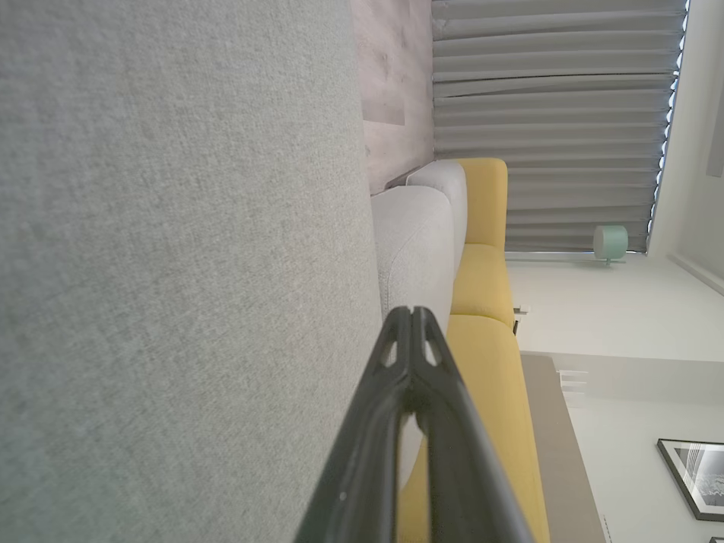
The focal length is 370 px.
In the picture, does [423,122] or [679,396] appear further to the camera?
[423,122]

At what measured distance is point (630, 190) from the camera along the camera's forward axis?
10.060 feet

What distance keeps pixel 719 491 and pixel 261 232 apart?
77.72 inches

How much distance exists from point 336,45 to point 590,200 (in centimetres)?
361.0

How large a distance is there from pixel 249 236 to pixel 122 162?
6.1cm

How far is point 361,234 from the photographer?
338mm

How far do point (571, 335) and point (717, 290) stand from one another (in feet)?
4.630

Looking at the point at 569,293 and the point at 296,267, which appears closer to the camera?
the point at 296,267

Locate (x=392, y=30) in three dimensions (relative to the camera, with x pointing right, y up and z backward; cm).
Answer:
(15.1, 120.2, -187.7)

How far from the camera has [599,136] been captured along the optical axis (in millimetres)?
3006

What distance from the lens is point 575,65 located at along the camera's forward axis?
2897mm

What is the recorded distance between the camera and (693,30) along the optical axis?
2.536 m

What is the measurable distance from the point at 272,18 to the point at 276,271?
130mm

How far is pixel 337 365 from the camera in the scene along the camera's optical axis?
265 mm

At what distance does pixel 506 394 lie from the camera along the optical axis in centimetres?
117.5

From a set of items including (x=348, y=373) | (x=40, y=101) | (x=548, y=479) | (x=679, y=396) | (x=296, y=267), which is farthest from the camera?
(x=679, y=396)

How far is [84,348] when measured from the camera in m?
0.110

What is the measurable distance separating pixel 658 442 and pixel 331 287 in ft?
6.572

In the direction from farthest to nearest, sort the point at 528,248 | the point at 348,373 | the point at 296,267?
1. the point at 528,248
2. the point at 348,373
3. the point at 296,267

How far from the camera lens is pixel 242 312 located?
171mm

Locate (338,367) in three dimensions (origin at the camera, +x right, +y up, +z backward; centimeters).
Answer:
(-1.6, -6.9, -26.8)

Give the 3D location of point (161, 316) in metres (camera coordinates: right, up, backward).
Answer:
(-0.067, -0.015, -0.133)
